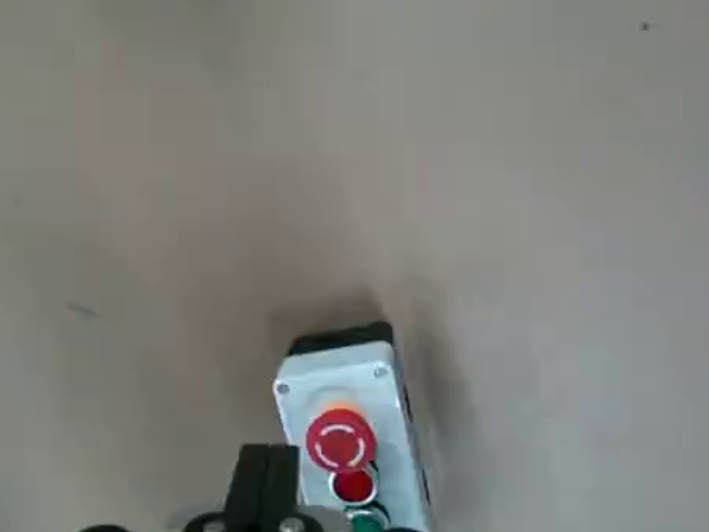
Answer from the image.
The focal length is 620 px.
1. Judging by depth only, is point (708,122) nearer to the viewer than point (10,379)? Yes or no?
Yes.
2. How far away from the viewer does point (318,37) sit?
Roughly 36.6 cm.
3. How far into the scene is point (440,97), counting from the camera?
Roughly 37.1 cm.
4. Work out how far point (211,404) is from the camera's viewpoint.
Roughly 43.8 cm.
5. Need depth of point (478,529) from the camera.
Roughly 45.1 cm.
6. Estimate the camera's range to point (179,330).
Roughly 42.3 cm.
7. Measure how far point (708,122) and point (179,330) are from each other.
Roughly 35.2 cm.
